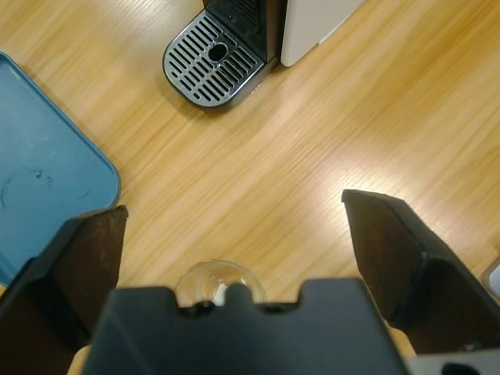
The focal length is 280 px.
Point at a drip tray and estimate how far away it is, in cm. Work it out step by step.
Pixel: (211, 66)
Endpoints: (177, 35), (239, 92)
Apparent span = √((239 − 177)² + (92 − 35)²) = 84 px
True span ≈ 8.2 cm
Depth = focal length × true span / apparent span = 280 × 8.2 / 84 = 27.3 cm
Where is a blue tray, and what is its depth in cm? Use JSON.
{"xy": [14, 170], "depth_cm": 29.7}
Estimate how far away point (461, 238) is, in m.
0.26
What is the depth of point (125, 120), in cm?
29.2
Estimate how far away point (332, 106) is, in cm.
27.8
